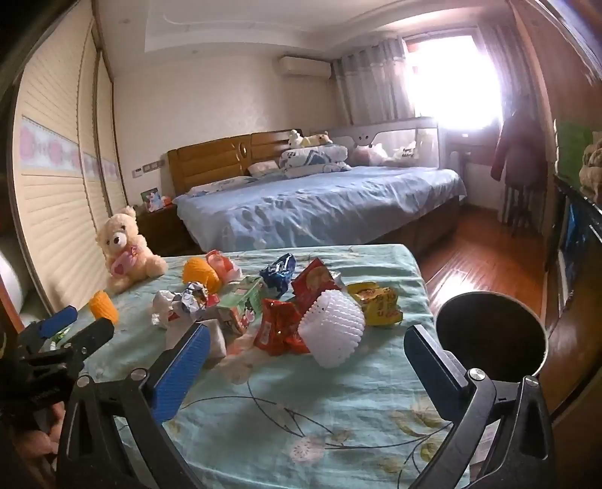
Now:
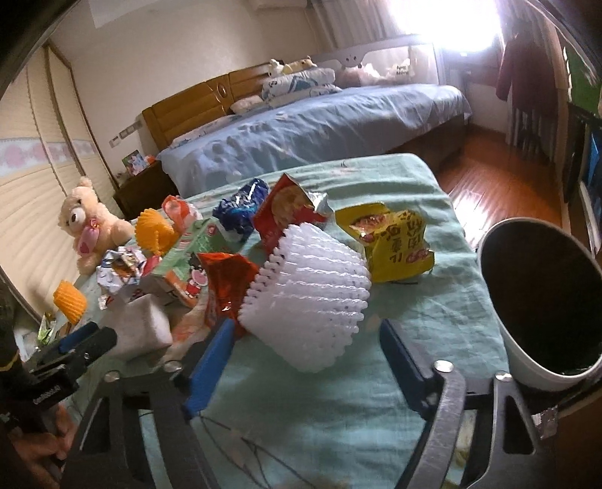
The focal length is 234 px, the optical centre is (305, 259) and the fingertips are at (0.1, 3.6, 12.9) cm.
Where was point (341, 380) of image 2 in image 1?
[346, 374]
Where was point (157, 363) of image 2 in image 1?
[212, 367]
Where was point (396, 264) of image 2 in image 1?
[379, 316]
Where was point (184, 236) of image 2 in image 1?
[237, 285]
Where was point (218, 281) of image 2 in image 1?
[276, 317]
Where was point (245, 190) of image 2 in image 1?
[282, 261]
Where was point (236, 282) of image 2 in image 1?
[284, 320]
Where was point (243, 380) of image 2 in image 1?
[285, 376]
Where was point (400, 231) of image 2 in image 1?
[383, 299]
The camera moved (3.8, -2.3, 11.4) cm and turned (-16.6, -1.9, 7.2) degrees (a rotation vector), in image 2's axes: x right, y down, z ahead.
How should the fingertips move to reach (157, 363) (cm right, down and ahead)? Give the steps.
Same point in image 1: (212, 367)
Lens distortion: too large to triangulate
Depth by eye: about 15.3 cm
Right of the camera: about -12.5 cm
Down from the camera: about 8.7 cm
Offset = (right, down, depth) - fingertips = (-12.5, 8.7, 15.3) - (0.1, 3.6, 12.9) = (-12.6, 5.1, 2.4) cm
Between the fingers? no
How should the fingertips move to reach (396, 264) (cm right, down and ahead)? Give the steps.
Same point in image 1: (379, 316)
Lens distortion: too large to triangulate
Depth by eye: about 14.4 cm
Right of the camera: about 5.9 cm
Down from the camera: about 0.3 cm
Offset = (right, down, depth) - fingertips = (5.9, 0.3, 14.4) - (0.1, 3.6, 12.9) = (5.8, -3.3, 1.5) cm
Between the fingers? no
